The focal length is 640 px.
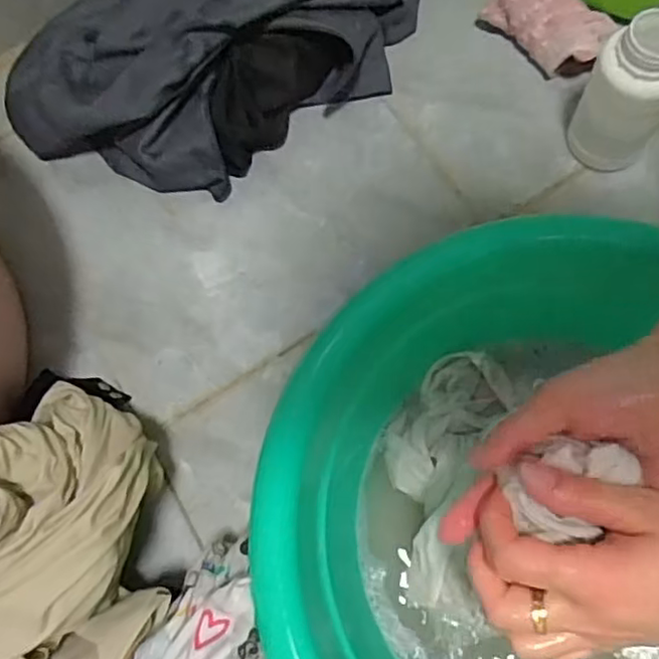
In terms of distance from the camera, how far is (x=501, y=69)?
55.3 cm

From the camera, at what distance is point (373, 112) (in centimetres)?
54.2

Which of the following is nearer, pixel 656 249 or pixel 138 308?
pixel 656 249

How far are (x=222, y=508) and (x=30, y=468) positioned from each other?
0.135 metres

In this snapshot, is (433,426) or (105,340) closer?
(433,426)

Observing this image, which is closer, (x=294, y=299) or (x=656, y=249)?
(x=656, y=249)

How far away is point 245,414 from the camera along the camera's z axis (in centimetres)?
46.3

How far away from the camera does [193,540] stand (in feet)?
1.447

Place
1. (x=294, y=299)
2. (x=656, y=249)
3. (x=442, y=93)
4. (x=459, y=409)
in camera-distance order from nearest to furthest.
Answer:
(x=656, y=249) → (x=459, y=409) → (x=294, y=299) → (x=442, y=93)

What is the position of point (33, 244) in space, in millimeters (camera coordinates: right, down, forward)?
(-235, -68, 521)

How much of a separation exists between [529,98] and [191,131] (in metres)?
0.286

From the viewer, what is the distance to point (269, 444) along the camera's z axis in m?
0.365

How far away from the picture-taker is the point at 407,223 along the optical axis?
502 millimetres

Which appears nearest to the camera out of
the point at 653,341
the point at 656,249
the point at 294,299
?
the point at 653,341

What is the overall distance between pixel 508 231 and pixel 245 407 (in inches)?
8.67

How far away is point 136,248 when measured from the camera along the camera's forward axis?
0.517 meters

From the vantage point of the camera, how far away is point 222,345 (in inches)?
19.20

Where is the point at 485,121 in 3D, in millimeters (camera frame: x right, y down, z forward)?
(131, -176, 531)

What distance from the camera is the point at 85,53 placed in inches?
20.56

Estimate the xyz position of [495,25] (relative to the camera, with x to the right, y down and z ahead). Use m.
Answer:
(0.147, -0.270, 0.558)

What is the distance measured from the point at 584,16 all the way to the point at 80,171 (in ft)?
1.429

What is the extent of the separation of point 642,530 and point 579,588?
3.6 cm

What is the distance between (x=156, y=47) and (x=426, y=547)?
0.408 meters
